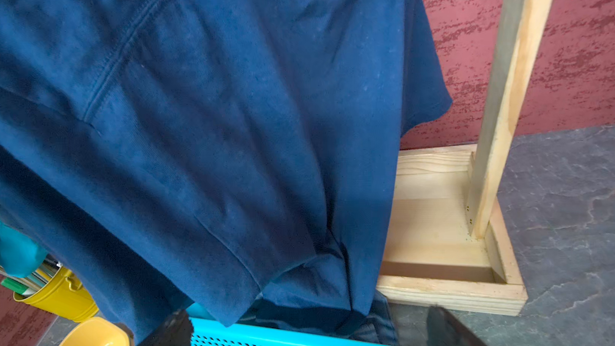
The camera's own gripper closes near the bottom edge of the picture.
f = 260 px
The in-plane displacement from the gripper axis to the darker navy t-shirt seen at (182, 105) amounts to 8.3 cm to the left and 5.3 cm up.
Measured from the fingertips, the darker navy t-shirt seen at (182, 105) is 14.7 cm away.
